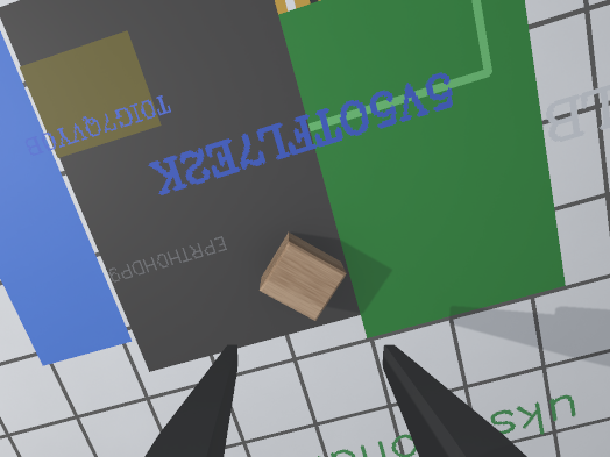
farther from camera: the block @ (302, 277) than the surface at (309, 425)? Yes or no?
no
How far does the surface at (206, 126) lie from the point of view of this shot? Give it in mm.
159 mm
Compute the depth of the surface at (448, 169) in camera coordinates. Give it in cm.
16.9 cm
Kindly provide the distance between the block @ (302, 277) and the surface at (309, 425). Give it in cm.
9.0 cm
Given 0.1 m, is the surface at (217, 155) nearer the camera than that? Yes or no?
no
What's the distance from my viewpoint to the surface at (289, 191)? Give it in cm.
16.7 cm
